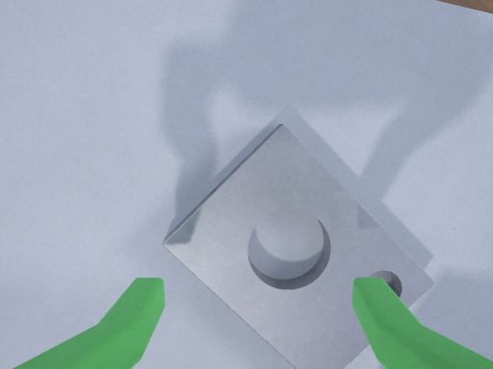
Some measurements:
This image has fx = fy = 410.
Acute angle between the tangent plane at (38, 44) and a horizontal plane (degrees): 0
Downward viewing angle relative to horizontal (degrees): 81
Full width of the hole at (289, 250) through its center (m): 0.033
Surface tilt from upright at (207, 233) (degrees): 90
